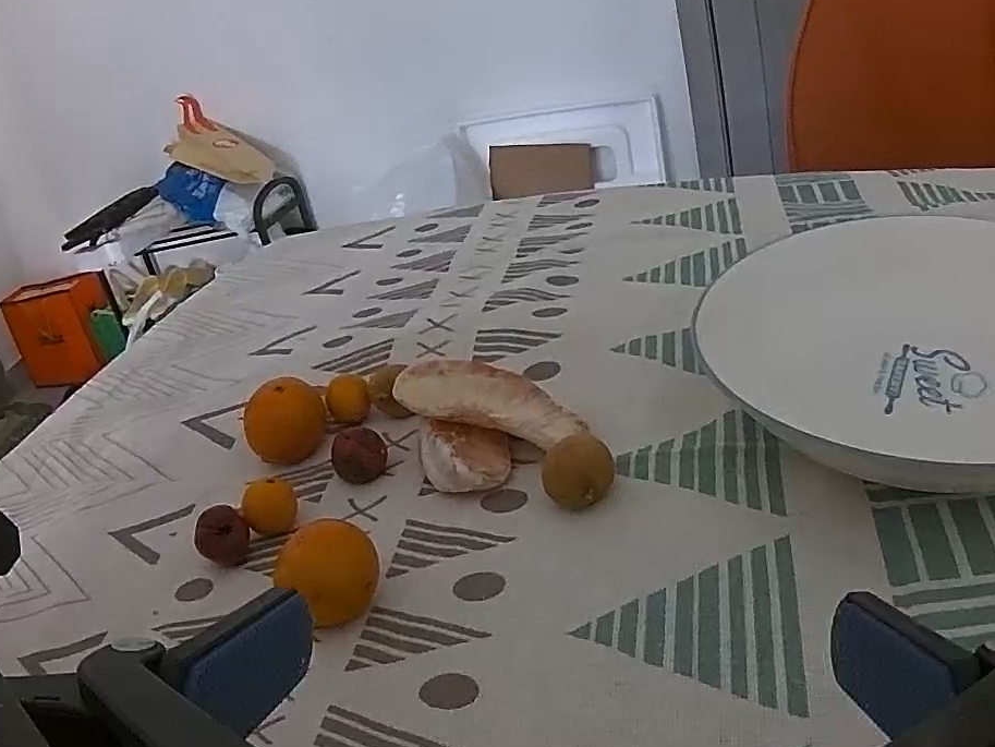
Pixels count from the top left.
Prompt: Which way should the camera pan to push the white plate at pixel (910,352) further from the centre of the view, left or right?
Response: left

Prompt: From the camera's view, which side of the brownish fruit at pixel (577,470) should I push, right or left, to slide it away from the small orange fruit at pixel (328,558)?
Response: left

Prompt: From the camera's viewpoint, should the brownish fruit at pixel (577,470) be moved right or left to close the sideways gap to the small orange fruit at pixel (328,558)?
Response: left

